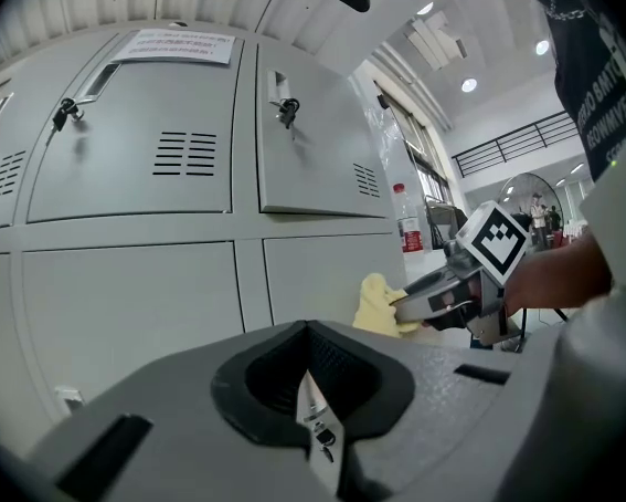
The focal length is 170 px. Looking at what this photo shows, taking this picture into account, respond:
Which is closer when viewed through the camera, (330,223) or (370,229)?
(330,223)

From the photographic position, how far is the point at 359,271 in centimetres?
25.8

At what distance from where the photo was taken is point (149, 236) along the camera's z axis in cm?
11.7

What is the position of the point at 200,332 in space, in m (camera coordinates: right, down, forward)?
(-0.108, 0.081, 0.134)

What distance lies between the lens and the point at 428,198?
158.9 centimetres

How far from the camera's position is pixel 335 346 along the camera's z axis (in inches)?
3.27

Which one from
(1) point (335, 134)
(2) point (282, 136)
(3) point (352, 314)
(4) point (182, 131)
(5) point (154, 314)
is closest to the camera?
(5) point (154, 314)

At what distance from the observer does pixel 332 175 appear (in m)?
0.243

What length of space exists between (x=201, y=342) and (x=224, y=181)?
0.171 m

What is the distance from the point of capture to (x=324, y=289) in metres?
0.218

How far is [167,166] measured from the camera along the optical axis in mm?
127

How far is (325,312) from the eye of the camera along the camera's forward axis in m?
0.215

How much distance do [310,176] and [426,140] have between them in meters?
5.757

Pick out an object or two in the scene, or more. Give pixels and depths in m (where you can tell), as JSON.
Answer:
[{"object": "lockers", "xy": [135, 302]}, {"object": "cloth", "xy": [378, 304], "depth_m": 0.179}]

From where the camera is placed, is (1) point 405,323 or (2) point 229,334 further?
(1) point 405,323

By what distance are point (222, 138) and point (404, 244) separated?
1.514 feet

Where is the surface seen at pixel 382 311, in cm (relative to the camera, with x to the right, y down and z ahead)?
(7.7, 6.7, 17.4)

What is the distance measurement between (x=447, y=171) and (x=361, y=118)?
17.709ft
